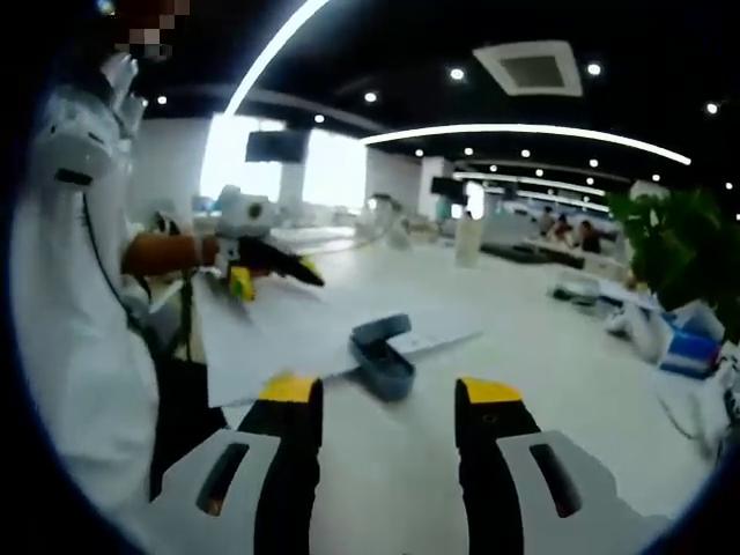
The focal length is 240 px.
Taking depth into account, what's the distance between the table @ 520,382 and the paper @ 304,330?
Roughly 8 in.

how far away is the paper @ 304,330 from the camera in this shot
Roughly 9 in.

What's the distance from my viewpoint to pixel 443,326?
Roughly 11 in.

